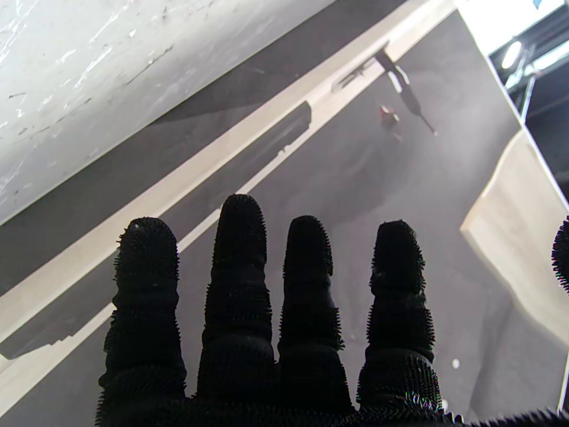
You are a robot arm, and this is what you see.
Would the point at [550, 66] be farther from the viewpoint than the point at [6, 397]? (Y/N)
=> Y
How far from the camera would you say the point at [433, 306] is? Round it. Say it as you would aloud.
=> seventy-one centimetres
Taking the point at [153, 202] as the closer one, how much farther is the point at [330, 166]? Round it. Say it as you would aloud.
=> sixteen centimetres
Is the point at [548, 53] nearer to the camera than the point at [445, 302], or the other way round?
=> the point at [445, 302]
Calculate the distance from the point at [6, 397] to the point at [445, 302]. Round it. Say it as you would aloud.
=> seventy-seven centimetres
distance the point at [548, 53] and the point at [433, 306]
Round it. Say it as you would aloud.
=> three hundred sixty-two centimetres
